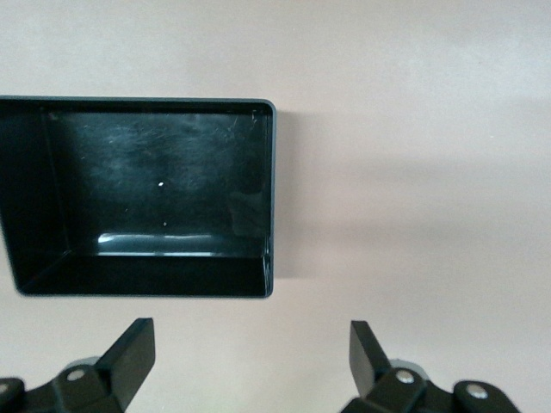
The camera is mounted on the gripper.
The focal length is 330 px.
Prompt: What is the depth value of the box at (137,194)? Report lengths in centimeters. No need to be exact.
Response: 47 cm

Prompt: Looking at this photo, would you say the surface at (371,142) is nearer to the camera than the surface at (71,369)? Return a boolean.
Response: false

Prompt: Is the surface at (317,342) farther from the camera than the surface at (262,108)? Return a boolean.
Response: true

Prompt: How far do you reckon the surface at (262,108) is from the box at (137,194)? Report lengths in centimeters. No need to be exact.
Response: 21 cm

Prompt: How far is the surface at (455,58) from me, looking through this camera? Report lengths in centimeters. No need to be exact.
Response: 43 cm

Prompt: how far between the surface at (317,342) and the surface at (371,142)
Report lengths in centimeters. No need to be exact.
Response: 33 cm

